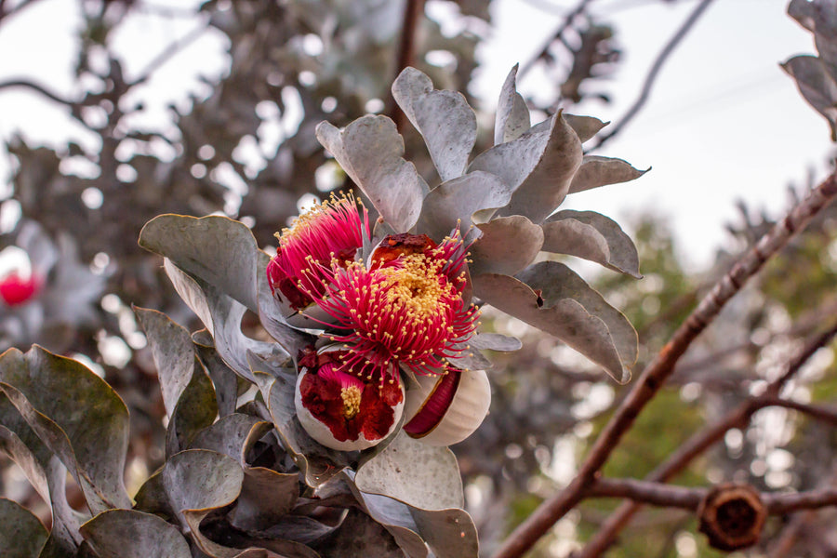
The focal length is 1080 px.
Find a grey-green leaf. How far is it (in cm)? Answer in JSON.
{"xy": [553, 318], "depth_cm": 31.0}
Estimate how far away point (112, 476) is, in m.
0.322
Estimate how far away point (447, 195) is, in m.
0.314
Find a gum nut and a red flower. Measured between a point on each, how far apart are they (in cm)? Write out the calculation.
Gum nut: pixel (350, 425), depth: about 29.6 cm
Red flower: pixel (401, 307), depth: about 31.3 cm
Offset across the image: about 3.5 cm
Depth offset = 31.3 - 29.6 = 1.7 cm
Total distance = sqrt(offset across the image^2 + depth offset^2) = sqrt(3.5^2 + 1.7^2) = 3.9 cm
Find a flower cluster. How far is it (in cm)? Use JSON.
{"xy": [371, 320], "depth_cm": 31.3}
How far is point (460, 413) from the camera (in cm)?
31.7
